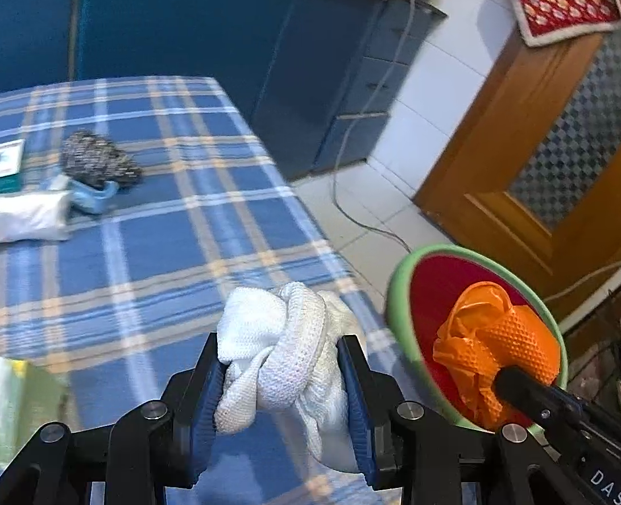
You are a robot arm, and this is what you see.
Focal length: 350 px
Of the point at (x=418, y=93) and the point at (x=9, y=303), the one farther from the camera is the point at (x=418, y=93).
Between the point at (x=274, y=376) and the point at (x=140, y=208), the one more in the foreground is the point at (x=274, y=376).
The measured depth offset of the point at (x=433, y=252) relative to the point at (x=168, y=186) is 118 mm.
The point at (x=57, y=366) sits 149 mm from the camera.
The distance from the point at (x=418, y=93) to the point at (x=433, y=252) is 1168 mm.
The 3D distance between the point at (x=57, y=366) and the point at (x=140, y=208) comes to 136 mm.
